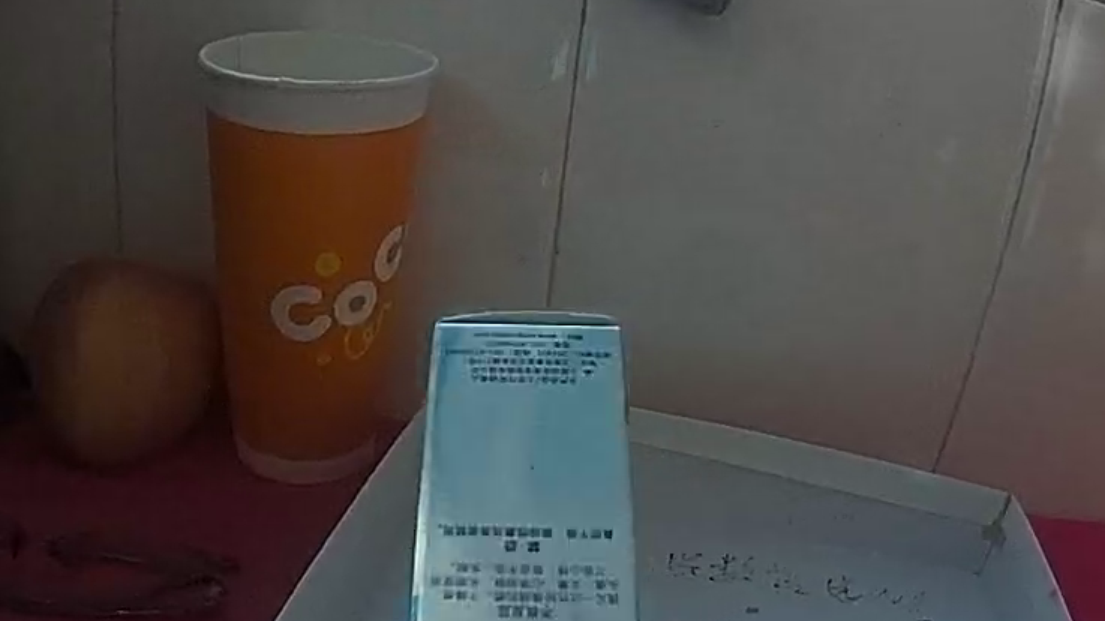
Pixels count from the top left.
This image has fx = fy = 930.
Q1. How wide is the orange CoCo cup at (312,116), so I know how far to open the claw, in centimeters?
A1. 6.9 cm

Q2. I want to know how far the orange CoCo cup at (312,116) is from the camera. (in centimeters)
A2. 28.2 cm

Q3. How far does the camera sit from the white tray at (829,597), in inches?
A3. 13.6 in

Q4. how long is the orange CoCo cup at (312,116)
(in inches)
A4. 7.0 in

